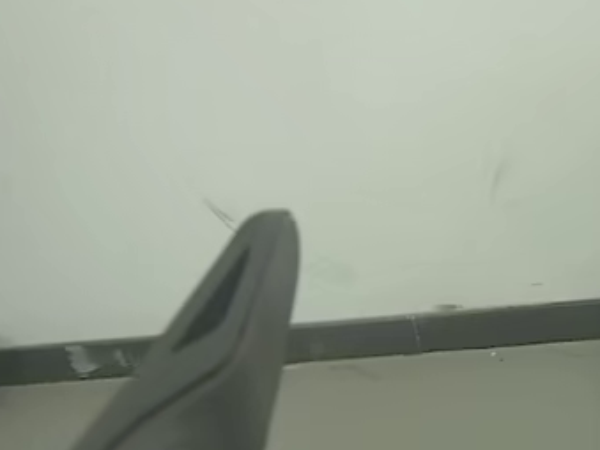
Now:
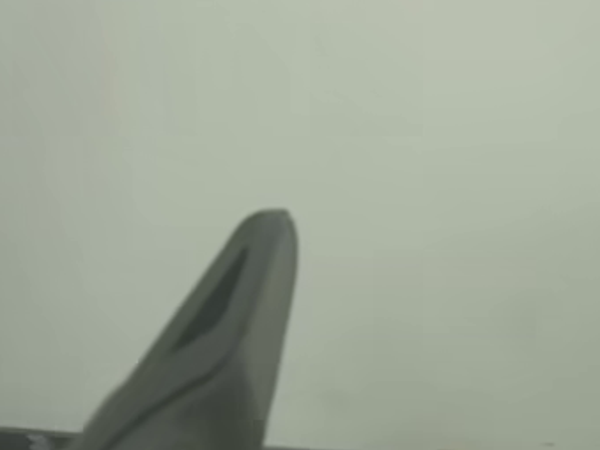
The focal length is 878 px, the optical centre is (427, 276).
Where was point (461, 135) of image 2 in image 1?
[417, 4]
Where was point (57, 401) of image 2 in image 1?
[87, 313]
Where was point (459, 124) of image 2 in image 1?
out of view
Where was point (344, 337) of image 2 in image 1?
[338, 212]
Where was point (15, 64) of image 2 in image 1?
out of view
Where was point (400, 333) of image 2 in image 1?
[389, 201]
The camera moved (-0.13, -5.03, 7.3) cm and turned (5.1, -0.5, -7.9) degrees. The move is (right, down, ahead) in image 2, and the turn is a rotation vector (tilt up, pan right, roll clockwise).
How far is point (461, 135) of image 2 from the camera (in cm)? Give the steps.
Match in image 1: (417, 4)
Lens distortion: small
With the camera's turn undone = (417, 4) rotated by (-5.1, 0.5, 7.9) degrees = (456, 89)
Parallax in y = 89 - 135 = -46 px
Pixels from centre = 89 - 276 = -187 px
Depth = (focal length * move down - pixels from centre * move ahead) / parallax = (878 * (-5.03) - (-187) * 7.3) / (-46) = (-4416.34 - (-1365.1)) / (-46) = -3051.24 / (-46) = 66.3 cm
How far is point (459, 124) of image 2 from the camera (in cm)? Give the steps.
Match in image 1: out of view, so can't triangulate
Estimated depth ~ 64.8 cm
